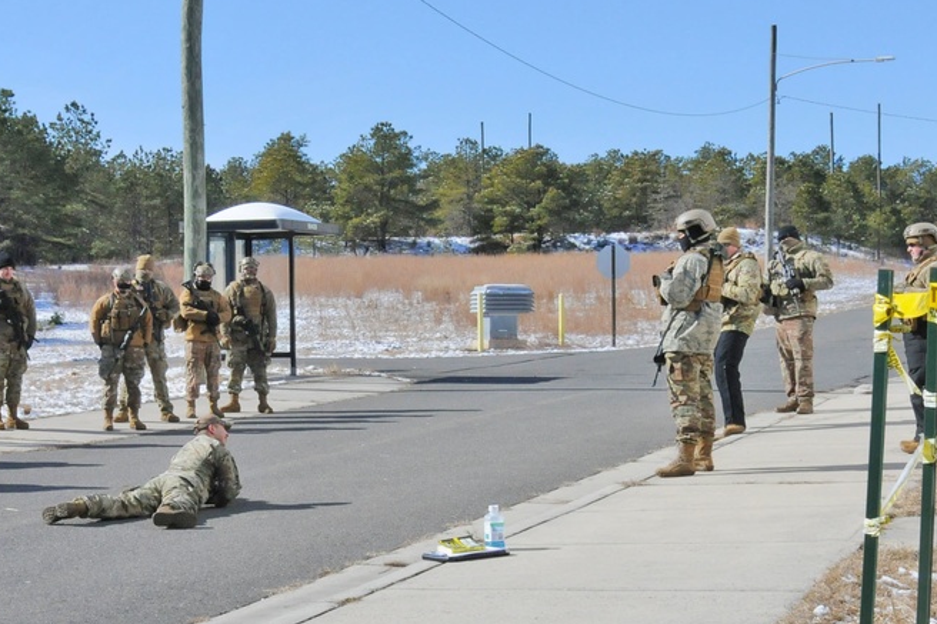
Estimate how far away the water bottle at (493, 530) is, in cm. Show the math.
Opposite edges: (492, 504), (494, 549)
True size ≈ 24.7 cm
Size in pixels = √((494 − 492)² + (549 − 504)²) = 45 px
Focal length ≈ 1490 px
Distance = focal length × true size ÷ size in pixels = 1490 × 24.7 ÷ 45 = 817.8 cm
